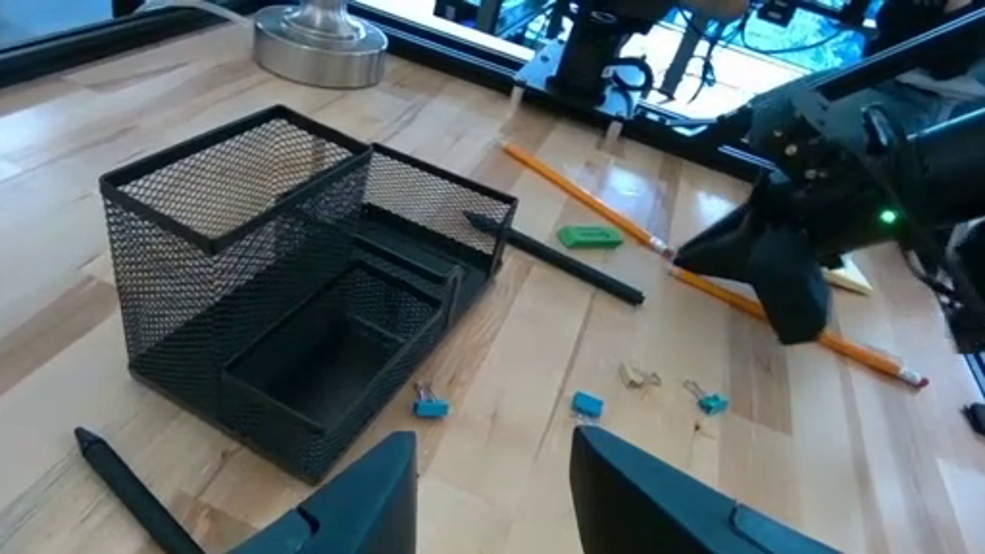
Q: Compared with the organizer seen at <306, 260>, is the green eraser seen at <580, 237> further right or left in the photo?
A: right
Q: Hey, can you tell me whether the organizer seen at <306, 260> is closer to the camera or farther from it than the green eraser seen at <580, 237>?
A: closer
